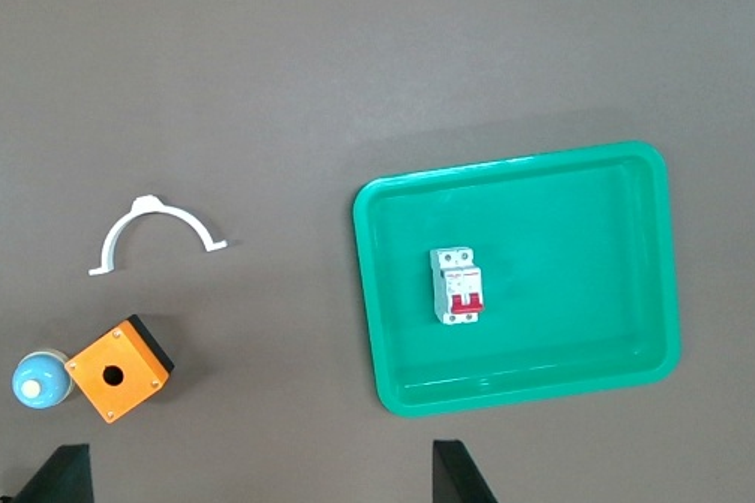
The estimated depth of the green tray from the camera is 0.634m.
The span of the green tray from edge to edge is 0.332m.
